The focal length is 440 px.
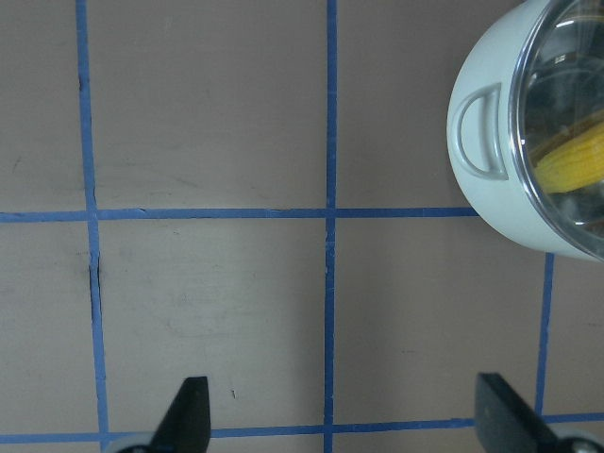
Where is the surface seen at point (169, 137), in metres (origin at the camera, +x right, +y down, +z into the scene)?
(-0.136, -0.088, 0.432)

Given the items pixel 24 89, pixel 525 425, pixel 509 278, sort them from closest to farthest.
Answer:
pixel 525 425 < pixel 24 89 < pixel 509 278

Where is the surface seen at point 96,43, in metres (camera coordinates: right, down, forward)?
(-0.201, -0.175, 0.418)

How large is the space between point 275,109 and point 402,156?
138mm

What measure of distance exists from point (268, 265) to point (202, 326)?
9.4 cm

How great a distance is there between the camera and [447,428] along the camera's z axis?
488 mm

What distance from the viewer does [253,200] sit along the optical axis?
445 mm

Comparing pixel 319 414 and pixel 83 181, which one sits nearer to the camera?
pixel 83 181

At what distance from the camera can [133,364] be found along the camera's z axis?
1.501 ft

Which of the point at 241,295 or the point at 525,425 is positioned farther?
the point at 241,295

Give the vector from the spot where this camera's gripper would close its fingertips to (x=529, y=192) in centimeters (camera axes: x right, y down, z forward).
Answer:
(15.3, -8.3, 16.1)

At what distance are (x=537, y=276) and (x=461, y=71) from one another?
0.237 meters

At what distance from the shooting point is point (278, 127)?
43.8 centimetres

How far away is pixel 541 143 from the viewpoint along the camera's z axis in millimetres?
409

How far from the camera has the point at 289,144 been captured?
44.0 cm

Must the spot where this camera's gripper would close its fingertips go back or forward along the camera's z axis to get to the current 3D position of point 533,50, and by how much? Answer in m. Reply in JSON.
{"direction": "forward", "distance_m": 0.152}

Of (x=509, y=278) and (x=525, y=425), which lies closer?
(x=525, y=425)

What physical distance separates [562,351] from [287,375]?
12.12 inches

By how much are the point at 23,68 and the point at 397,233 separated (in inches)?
15.85

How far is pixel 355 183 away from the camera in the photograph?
44.9 cm

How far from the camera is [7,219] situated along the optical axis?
1.417ft

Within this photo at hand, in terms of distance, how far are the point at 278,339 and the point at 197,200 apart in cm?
16.9

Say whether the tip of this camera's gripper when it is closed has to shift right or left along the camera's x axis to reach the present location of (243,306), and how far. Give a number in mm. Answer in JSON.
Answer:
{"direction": "left", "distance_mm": 77}

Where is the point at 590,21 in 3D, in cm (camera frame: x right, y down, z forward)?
(24.8, -17.9, 37.9)

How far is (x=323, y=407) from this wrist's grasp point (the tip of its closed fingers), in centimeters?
34.5

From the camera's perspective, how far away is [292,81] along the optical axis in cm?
43.3

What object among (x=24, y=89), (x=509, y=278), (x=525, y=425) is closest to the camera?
(x=525, y=425)
